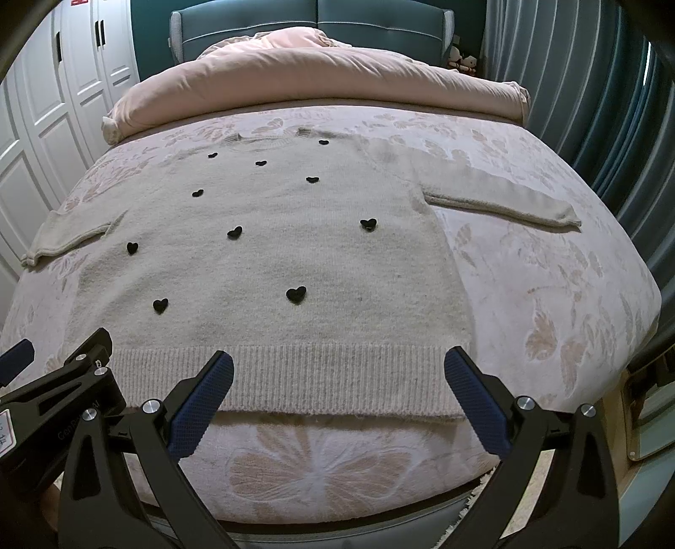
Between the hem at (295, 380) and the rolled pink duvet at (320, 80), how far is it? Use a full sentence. The real-world distance between the rolled pink duvet at (320, 80) and the hem at (295, 380) is approximately 0.806 m.
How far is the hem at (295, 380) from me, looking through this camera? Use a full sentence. The range from the camera to the hem at (295, 380) is 0.196 m.
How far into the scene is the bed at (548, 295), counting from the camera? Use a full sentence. The camera sees the bed at (548, 295) at a depth of 0.266 m.
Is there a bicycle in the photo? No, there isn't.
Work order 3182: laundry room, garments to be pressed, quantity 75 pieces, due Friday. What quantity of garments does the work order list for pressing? The work order lists 75 pieces.
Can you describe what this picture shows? Two black gripper arms with dark blue pads reach toward a cream knit sweater with small black hearts, spread out on a bed in a bedroom.
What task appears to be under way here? Folding a piece of clothing
